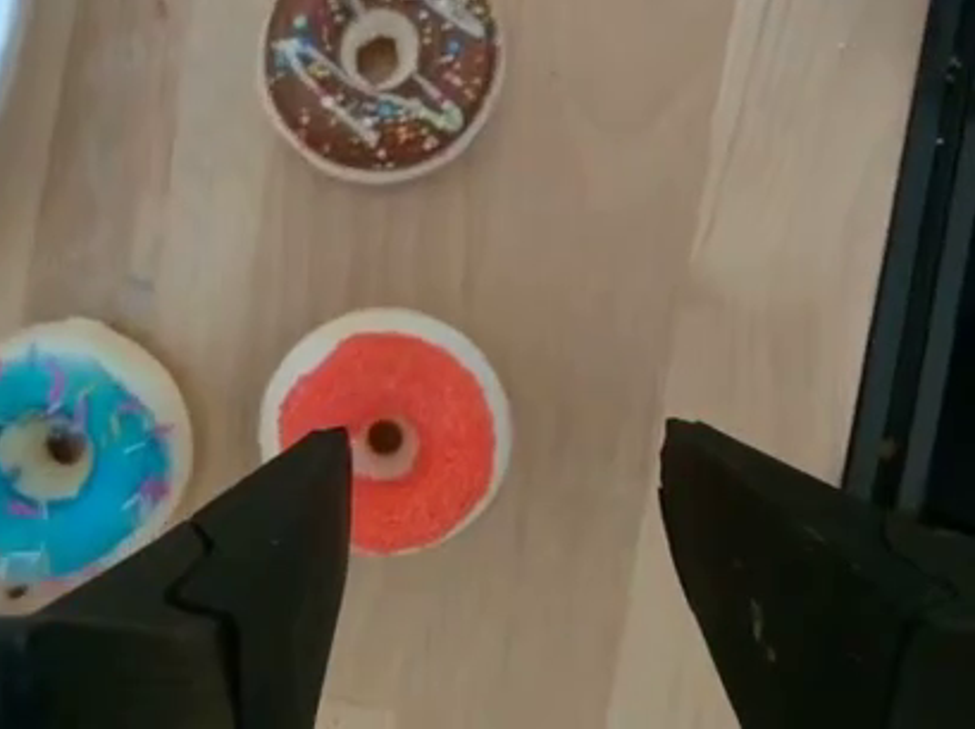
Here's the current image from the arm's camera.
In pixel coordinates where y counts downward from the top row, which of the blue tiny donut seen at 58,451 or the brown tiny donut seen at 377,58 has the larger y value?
The blue tiny donut.
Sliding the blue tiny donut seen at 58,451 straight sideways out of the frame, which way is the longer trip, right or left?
Right.
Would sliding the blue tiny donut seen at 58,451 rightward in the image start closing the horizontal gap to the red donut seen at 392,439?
Yes.
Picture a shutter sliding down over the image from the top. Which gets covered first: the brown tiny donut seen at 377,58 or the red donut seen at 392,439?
The brown tiny donut.
